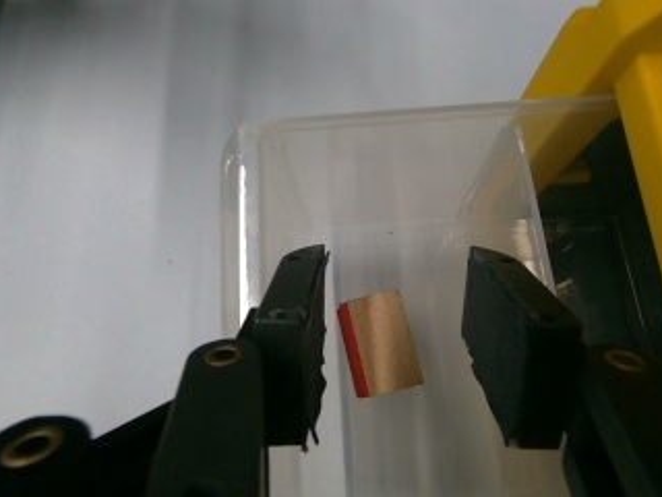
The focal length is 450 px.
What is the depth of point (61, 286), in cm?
20.8
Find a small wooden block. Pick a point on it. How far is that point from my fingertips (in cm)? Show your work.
Where the fingertips would meet: at (386, 274), depth ≈ 11.2 cm
Small wooden block: at (377, 336), depth ≈ 16.5 cm
Forward = object depth − fingertip depth = 16.5 − 11.2 = 5.3 cm
Right of the fingertips ≈ 0.1 cm
Down from the fingertips ≈ 2.6 cm
Total distance = √(forward² + right² + down²) = √(5.3² + 0.1² + 2.6²) = 5.9 cm
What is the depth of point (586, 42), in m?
0.115
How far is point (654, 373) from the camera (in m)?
0.064
